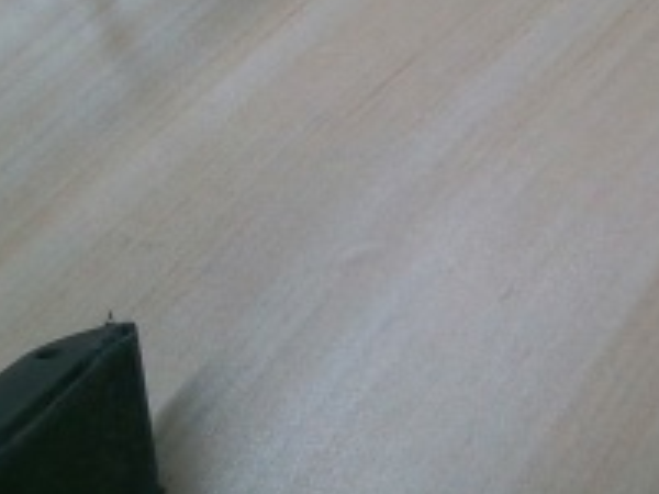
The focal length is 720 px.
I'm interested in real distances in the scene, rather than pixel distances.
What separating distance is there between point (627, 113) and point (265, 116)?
7.2 centimetres

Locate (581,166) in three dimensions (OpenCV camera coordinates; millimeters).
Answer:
(48, -15, 132)

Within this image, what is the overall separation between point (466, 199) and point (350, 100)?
0.03 metres

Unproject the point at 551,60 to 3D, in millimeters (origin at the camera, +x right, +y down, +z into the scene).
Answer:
(47, -39, 147)

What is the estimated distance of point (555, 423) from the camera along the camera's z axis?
10.7cm

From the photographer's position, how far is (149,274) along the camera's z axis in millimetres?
132

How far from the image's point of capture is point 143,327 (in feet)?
0.41

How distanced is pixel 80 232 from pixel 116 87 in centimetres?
3.5

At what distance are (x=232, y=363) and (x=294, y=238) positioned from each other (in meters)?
0.03

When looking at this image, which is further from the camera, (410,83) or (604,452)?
(410,83)

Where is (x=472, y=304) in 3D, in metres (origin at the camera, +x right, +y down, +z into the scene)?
(0.025, 0.010, 0.120)

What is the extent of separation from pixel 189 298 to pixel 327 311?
24mm

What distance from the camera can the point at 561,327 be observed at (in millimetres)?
116

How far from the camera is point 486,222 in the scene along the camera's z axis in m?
0.13

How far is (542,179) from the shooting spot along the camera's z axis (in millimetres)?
132

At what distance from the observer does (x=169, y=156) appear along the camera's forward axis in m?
0.14

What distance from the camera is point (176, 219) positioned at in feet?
0.45

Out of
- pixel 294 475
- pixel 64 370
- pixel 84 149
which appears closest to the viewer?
pixel 64 370

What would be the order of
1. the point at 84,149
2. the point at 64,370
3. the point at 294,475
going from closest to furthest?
the point at 64,370 → the point at 294,475 → the point at 84,149

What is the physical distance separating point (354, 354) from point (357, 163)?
1.56 inches

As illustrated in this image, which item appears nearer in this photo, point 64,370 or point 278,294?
point 64,370

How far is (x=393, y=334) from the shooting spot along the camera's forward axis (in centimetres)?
11.9
